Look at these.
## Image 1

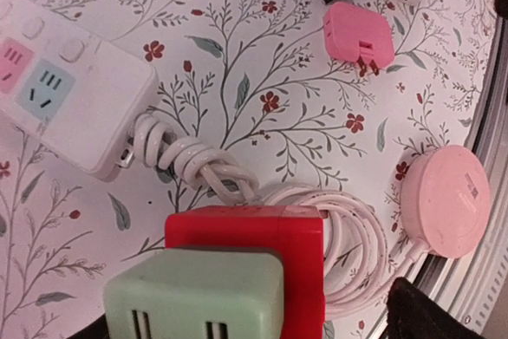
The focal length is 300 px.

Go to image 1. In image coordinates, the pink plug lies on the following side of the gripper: right.
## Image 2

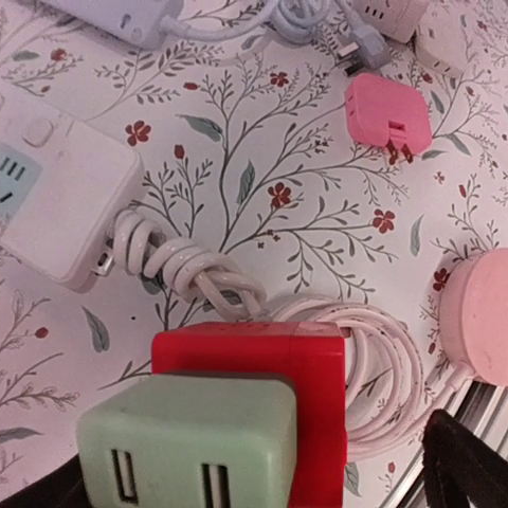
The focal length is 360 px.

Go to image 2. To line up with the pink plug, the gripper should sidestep right.
